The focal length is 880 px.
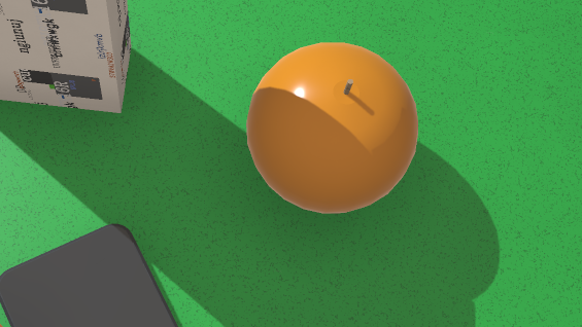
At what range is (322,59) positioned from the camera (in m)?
0.40

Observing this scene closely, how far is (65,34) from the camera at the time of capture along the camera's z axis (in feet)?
1.26

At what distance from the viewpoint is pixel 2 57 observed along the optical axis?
40.7cm

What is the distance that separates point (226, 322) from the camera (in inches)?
16.55

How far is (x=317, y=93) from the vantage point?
38.9cm

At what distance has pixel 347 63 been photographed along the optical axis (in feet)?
1.31

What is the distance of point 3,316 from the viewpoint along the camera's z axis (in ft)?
1.34

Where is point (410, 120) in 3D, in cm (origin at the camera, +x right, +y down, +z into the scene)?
(5.5, -2.0, 40.4)

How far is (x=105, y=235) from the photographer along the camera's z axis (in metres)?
0.42

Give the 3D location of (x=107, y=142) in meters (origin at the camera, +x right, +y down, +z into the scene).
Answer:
(-0.094, -0.011, 0.448)

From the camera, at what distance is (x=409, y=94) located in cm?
41.0
